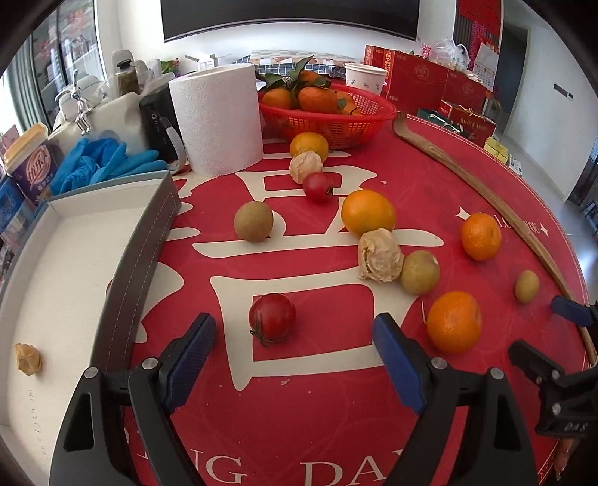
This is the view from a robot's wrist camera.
| gripper opening for the red tomato seen at (272, 318) | 0.023 metres |
| closer to camera (the paper towel roll seen at (219, 120) vs the paper cup seen at (364, 77)) | the paper towel roll |
